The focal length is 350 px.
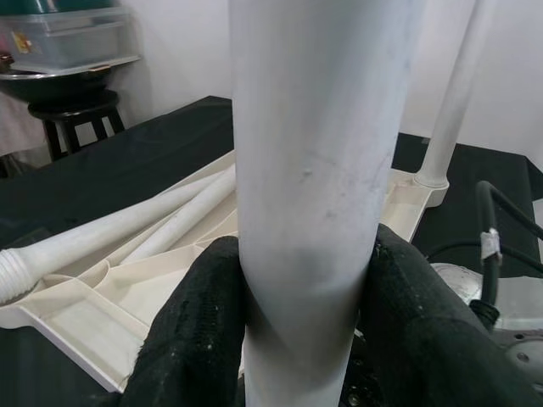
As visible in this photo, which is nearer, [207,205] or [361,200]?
[361,200]

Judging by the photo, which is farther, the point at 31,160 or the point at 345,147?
the point at 31,160

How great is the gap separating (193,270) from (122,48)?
1.061 meters

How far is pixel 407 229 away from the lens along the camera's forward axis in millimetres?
445

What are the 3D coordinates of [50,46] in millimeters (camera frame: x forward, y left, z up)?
(812, 534, 381)

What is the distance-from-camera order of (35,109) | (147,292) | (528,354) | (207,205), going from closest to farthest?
(528,354), (147,292), (207,205), (35,109)

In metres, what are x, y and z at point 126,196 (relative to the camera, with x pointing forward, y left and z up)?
(0.529, 0.227, 0.012)

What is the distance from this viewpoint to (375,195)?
0.065 metres

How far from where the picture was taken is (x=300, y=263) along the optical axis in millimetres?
66

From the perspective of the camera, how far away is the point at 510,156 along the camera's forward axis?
0.685 meters

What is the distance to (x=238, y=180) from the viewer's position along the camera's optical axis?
69 millimetres

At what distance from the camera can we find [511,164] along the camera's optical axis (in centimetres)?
65.7

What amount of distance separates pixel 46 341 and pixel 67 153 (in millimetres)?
820

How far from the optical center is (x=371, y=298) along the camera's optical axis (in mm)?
72

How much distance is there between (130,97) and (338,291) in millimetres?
1176

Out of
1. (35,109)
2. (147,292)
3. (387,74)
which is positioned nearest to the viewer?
(387,74)

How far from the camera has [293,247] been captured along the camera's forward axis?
0.213ft

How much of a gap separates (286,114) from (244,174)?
15 millimetres

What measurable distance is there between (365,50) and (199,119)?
792 millimetres

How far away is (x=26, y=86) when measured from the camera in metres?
0.813

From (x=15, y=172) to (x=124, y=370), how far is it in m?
1.122

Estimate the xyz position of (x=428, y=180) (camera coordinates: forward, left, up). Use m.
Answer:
(0.527, -0.242, 0.037)
